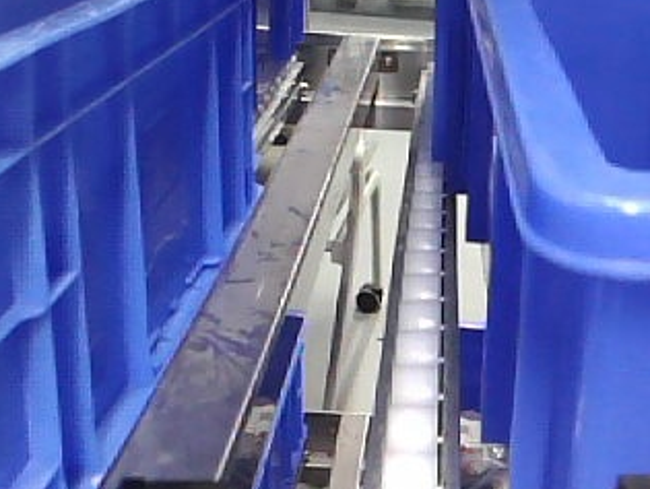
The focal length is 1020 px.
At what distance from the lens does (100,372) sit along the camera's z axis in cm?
37.4

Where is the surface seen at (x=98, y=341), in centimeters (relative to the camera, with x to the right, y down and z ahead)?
(-7.9, 3.4, 36.9)

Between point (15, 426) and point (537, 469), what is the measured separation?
0.510 feet

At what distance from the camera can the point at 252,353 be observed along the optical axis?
1.456 ft

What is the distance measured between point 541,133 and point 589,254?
41mm

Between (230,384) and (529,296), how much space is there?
0.698ft

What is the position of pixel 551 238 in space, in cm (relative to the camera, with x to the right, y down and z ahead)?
(4.2, -0.1, 18.8)

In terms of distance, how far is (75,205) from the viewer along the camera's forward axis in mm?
324

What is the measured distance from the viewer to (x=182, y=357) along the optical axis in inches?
17.37

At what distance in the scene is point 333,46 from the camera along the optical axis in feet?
3.40

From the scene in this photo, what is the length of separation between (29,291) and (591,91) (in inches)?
16.51

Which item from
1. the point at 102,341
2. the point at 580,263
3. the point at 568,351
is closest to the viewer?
the point at 580,263

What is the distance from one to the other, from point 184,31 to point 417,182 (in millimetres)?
270

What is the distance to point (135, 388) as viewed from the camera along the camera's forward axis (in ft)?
1.34

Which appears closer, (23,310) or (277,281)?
(23,310)

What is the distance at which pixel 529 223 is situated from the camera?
0.20 meters

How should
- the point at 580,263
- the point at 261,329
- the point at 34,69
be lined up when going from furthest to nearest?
1. the point at 261,329
2. the point at 34,69
3. the point at 580,263

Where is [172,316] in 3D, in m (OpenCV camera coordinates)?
(-0.069, 0.033, 0.477)

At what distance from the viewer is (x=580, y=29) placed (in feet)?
2.01

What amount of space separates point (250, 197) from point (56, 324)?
0.29 meters

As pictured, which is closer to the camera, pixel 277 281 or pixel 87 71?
pixel 87 71

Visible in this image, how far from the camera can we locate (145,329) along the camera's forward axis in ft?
1.34
